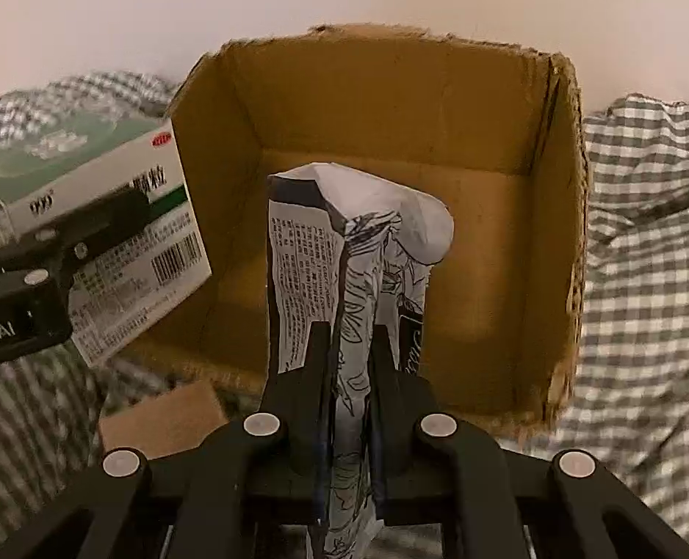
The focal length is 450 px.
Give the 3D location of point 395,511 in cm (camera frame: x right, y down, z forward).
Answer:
(0.8, 3.9, 6.8)

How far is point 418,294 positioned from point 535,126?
0.260 metres

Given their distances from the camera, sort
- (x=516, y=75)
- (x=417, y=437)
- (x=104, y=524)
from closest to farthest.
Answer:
(x=104, y=524)
(x=417, y=437)
(x=516, y=75)

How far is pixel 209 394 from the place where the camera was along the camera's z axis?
0.954 ft

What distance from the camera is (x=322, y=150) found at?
41.0 cm

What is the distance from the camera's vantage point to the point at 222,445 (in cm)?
7.1

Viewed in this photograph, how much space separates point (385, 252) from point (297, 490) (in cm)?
6.3

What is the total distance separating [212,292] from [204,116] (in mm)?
151

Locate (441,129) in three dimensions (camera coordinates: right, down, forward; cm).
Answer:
(8.1, -12.3, 35.2)

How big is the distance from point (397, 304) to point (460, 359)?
0.224m

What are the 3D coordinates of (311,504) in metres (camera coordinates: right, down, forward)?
(-0.005, 0.037, 0.067)

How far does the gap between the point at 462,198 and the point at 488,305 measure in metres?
0.098

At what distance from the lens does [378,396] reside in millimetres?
89

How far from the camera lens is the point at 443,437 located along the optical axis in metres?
0.074

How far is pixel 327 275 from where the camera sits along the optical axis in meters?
0.127

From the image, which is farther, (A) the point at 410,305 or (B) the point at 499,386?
(B) the point at 499,386

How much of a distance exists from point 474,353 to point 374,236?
0.252m

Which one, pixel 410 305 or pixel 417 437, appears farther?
pixel 410 305

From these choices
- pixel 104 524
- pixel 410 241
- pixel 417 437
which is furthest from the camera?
pixel 410 241

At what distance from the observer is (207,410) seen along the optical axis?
0.286m

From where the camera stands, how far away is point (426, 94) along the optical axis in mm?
325

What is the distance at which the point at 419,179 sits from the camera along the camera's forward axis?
0.389 meters
